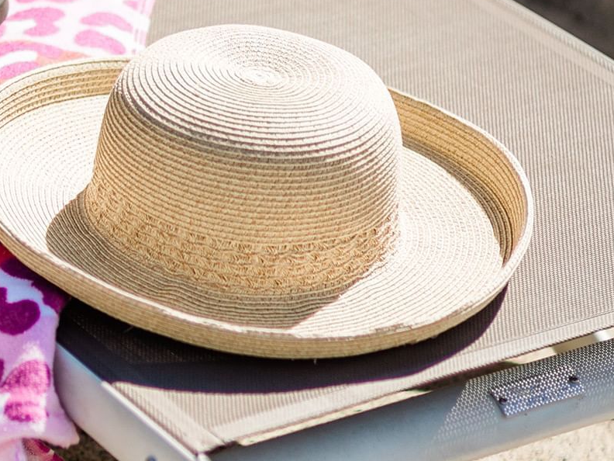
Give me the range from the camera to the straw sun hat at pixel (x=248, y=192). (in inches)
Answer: approx. 44.7 in
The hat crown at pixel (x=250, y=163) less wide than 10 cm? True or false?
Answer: false
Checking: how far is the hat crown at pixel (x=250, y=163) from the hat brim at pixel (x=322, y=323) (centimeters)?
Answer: approx. 10.8 cm
